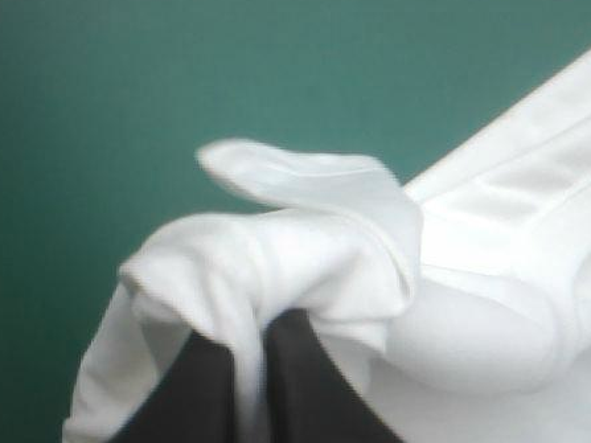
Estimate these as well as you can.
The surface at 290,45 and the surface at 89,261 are 0.123 meters apart.
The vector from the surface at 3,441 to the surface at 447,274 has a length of 0.166 meters.
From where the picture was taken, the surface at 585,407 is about 0.244 meters away.
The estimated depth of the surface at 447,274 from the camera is 0.237 meters.
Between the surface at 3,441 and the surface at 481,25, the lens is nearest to the surface at 3,441.
